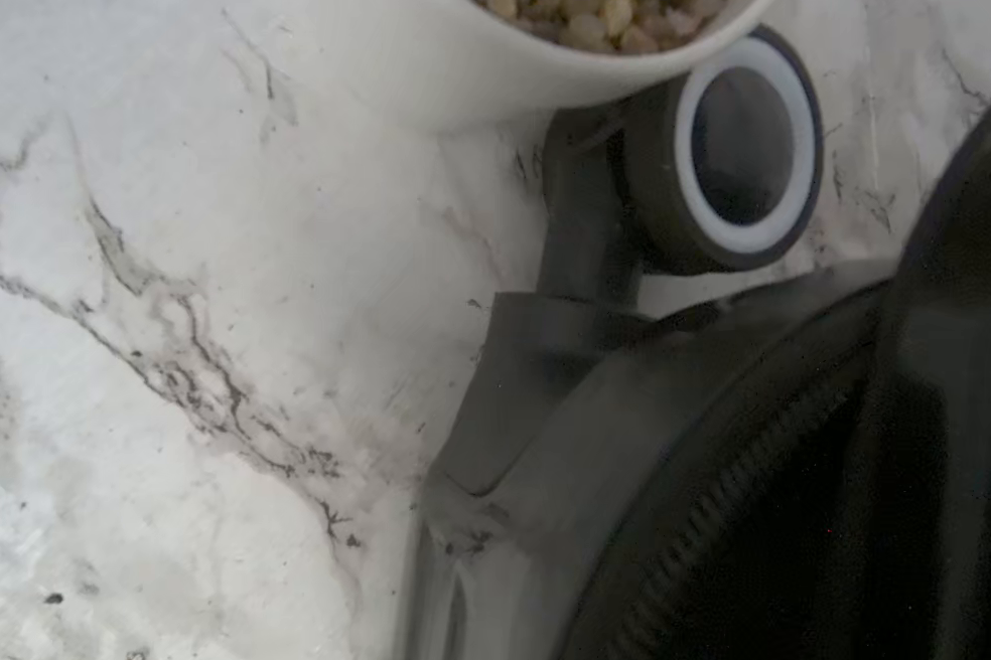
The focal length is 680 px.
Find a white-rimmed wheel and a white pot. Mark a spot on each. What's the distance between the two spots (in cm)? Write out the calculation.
White-rimmed wheel: at (722, 157), depth ≈ 14.7 cm
White pot: at (480, 51), depth ≈ 9.8 cm
Difference in the image plane ≈ 5.2 cm
Depth difference = 14.7 - 9.8 = 4.9 cm
Total distance = sqrt(difference in the image plane^2 + depth difference^2) = sqrt(5.2^2 + 4.9^2) = 7.1 cm
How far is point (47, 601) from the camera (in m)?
0.15
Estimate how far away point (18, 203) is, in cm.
14.8
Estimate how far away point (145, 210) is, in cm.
15.7
